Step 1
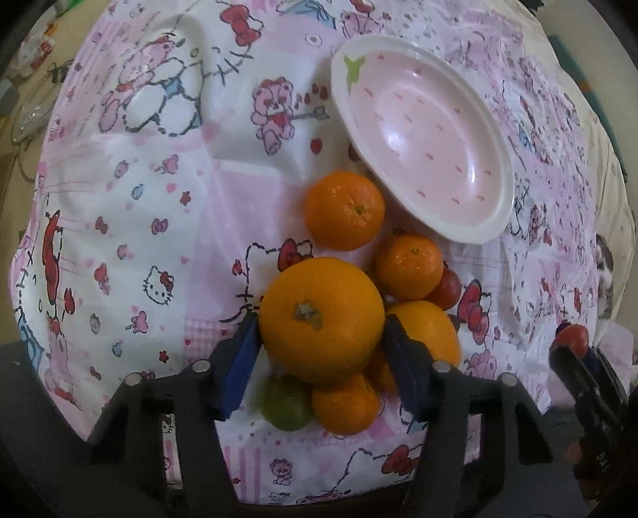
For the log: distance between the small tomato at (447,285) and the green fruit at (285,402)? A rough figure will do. around 5 in
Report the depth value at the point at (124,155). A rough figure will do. around 4 in
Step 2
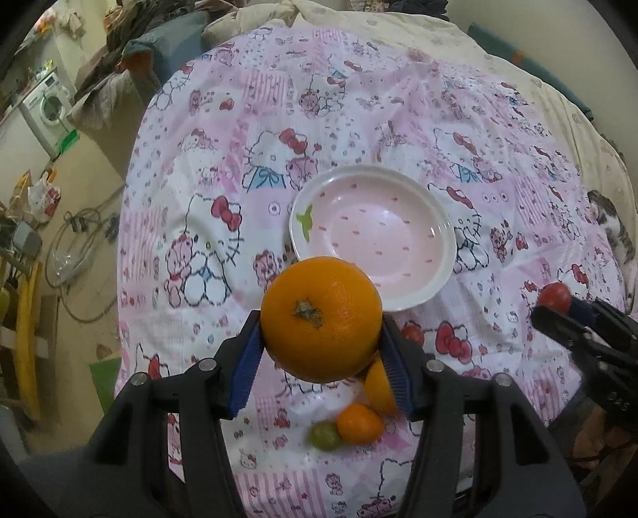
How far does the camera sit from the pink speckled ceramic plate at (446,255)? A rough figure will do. around 10 in
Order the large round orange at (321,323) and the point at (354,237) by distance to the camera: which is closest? the large round orange at (321,323)
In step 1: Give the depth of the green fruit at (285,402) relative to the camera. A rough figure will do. around 4 in
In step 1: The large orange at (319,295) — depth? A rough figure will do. around 4 in
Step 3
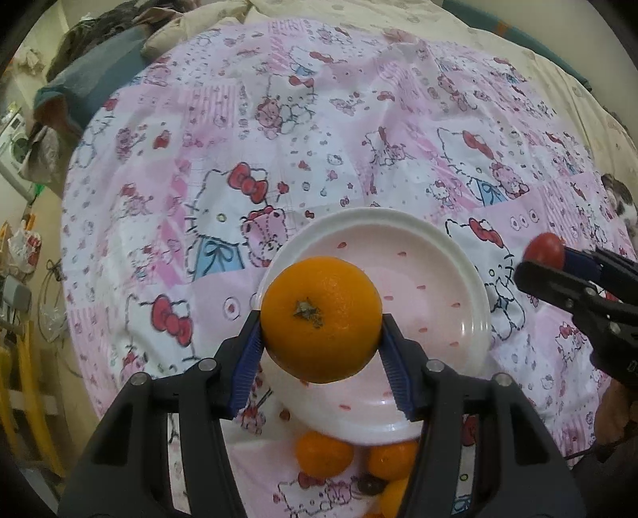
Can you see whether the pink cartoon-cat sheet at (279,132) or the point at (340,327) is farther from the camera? the pink cartoon-cat sheet at (279,132)
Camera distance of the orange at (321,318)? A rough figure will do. around 4 in
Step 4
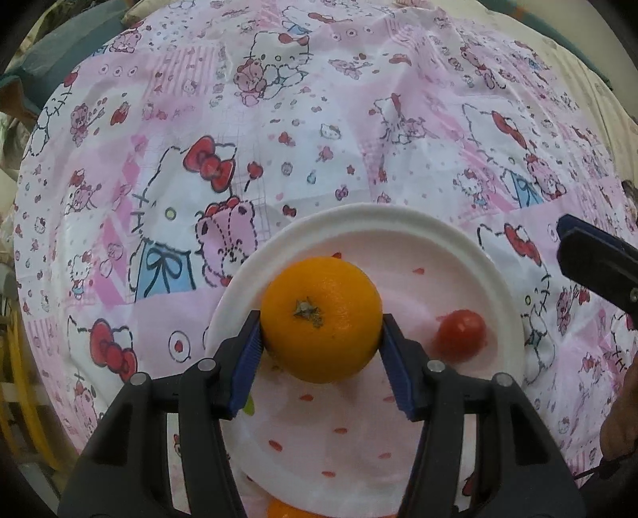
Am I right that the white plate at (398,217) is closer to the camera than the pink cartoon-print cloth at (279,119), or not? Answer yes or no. yes
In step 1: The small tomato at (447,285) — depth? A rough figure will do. around 6 in
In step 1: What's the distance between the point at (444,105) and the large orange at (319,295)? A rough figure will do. around 9 in
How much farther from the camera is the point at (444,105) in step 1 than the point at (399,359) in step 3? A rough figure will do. 4 in
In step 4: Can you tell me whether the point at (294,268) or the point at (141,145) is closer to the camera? the point at (294,268)
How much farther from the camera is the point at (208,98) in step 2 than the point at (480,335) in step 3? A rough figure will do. 7 in
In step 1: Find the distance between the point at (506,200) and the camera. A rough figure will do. around 7 in
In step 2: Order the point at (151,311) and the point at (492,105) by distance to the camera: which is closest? the point at (151,311)
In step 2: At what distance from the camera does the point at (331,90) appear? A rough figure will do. around 16 in
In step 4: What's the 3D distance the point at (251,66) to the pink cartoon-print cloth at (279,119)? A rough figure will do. around 5 in
